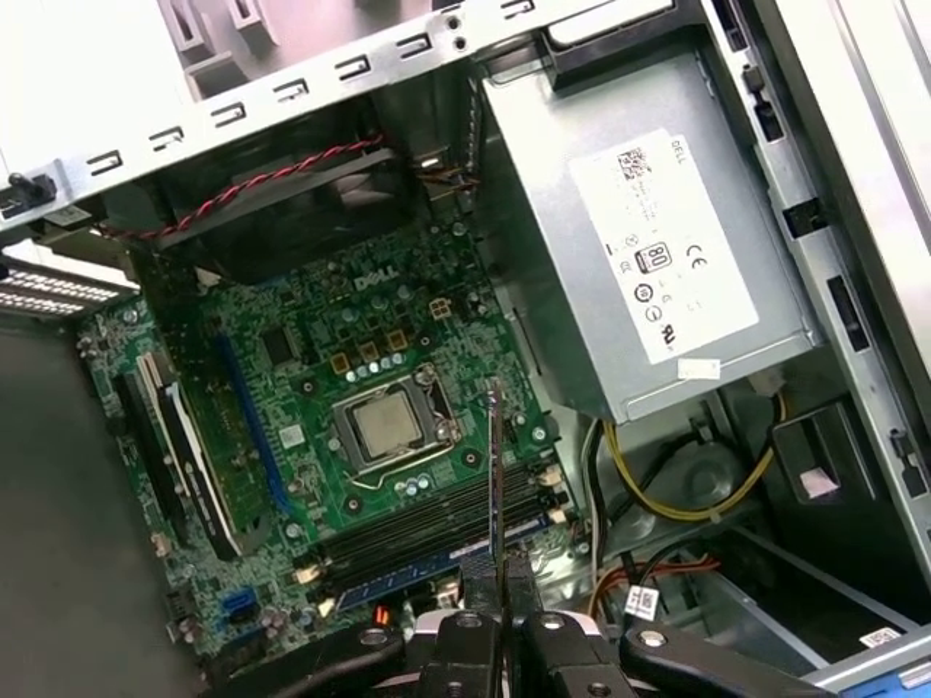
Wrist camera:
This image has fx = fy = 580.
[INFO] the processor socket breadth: 66 mm.
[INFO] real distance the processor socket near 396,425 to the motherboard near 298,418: 59 mm.
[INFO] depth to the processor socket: 339 mm.
